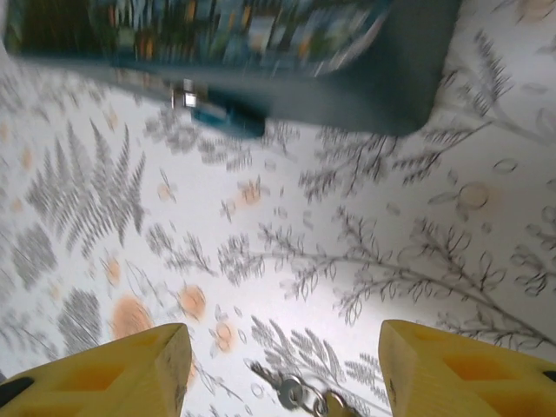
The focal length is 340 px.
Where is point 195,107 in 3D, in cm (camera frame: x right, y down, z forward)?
(-3.5, -4.1, 13.9)

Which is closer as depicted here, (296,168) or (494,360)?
(494,360)

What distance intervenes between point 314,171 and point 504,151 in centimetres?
7.1

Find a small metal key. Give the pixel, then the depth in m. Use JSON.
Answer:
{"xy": [291, 395], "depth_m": 0.152}

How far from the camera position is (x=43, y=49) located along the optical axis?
129mm

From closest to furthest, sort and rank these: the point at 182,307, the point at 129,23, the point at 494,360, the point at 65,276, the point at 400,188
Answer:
the point at 494,360 → the point at 129,23 → the point at 400,188 → the point at 182,307 → the point at 65,276

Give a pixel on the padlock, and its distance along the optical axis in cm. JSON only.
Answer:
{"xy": [221, 115], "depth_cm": 14.3}

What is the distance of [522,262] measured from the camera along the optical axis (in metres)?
0.110

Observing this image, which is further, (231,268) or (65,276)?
(65,276)

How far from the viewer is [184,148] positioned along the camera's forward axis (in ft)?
0.632

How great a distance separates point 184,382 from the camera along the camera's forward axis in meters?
0.090

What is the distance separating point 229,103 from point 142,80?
1.41 inches

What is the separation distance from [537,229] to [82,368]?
13.3cm

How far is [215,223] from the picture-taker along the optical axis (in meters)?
0.179

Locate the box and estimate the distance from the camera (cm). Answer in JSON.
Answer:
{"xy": [365, 78], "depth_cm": 7.6}

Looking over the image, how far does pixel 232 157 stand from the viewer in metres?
0.175

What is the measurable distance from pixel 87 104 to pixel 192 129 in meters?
0.113

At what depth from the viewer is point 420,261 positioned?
12.6 cm

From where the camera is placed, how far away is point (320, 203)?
5.85 inches

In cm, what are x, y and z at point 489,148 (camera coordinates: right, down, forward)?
(7.2, -2.0, 11.6)
